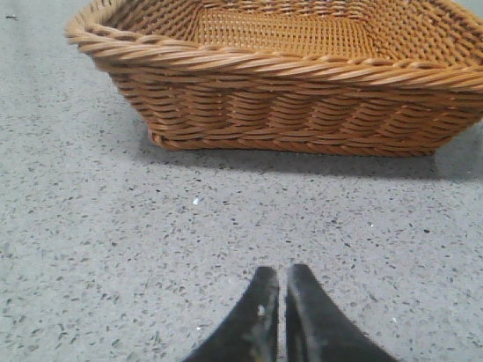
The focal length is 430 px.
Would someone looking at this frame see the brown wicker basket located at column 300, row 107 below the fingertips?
No.
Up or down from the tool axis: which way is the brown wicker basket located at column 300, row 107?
Up.
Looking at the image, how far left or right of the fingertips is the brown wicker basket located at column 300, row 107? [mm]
12 millimeters right.
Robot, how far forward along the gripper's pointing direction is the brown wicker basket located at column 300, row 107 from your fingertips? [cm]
12.7 centimeters.
